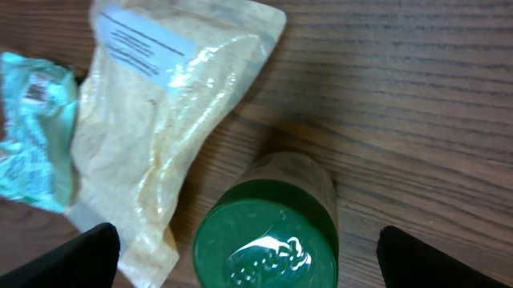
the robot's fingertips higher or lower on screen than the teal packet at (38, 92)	lower
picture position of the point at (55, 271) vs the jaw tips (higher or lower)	lower
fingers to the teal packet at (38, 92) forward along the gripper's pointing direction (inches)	4.9
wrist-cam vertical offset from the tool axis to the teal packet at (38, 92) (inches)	up 0.9
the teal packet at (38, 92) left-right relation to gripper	left
